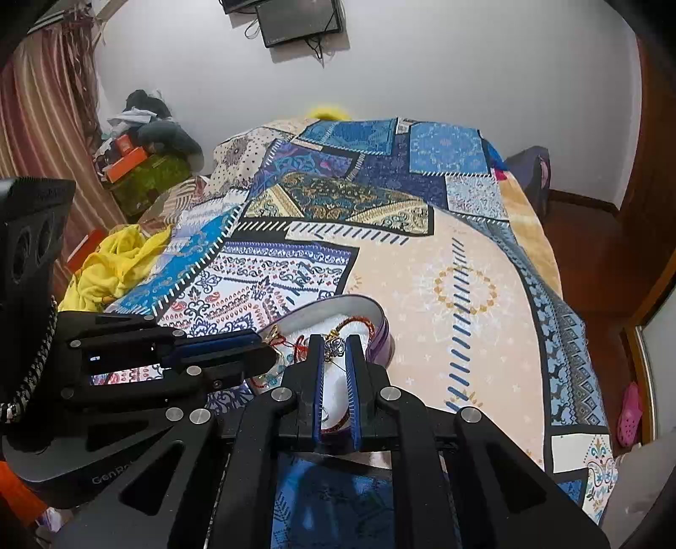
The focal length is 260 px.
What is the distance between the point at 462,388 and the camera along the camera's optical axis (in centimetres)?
13.3

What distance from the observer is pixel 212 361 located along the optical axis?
111 millimetres

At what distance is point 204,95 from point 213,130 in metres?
0.254

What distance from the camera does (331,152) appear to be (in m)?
0.604

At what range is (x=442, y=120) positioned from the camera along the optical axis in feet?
3.548

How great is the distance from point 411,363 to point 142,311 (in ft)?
0.868

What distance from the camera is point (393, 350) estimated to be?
16.9 cm

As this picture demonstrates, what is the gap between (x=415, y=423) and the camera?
0.063 meters

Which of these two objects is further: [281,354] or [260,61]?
[260,61]

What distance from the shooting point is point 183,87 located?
1.120 meters

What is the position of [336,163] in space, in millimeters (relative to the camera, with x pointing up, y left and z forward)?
(272, -19, 570)

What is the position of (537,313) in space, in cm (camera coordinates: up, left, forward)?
(-2.7, -16.7, 15.9)

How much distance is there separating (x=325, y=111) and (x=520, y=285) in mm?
1366

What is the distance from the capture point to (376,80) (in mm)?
1008

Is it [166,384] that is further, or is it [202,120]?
[202,120]

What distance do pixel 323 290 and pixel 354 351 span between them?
0.427ft

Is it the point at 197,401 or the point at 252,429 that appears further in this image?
the point at 197,401
